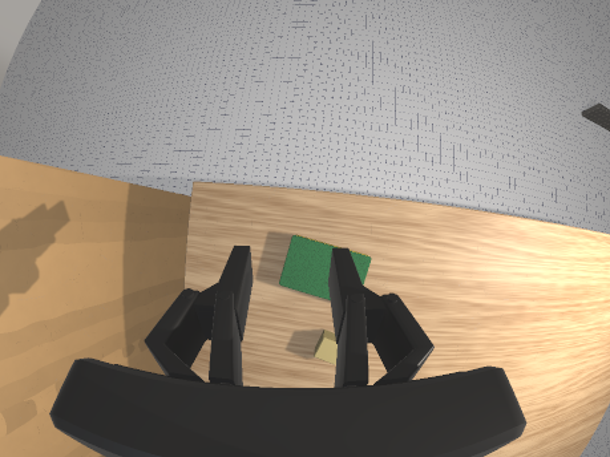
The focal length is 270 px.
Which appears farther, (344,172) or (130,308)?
(344,172)

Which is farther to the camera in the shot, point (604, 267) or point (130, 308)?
point (130, 308)

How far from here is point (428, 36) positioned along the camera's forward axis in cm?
120.6

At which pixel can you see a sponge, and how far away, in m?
(314,266), 0.342 m

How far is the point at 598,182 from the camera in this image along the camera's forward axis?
1087mm

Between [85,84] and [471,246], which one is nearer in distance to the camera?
[471,246]

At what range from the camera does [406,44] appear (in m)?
1.220

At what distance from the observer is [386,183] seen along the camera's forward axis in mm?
1241

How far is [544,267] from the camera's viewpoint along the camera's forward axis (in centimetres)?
33.2

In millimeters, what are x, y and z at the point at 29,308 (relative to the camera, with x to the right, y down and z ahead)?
(-484, 145, 293)

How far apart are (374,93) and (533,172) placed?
3.345 feet

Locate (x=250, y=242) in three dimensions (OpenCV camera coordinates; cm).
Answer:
(-7.6, 2.0, 37.7)

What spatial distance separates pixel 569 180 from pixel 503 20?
115.9 centimetres

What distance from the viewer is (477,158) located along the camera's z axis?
1.193 metres

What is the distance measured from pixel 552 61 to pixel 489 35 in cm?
57.3

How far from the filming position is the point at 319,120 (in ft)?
4.162

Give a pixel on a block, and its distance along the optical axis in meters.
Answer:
(327, 347), 0.335 meters

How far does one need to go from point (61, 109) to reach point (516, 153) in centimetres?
322.5

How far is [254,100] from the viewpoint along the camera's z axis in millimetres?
1299
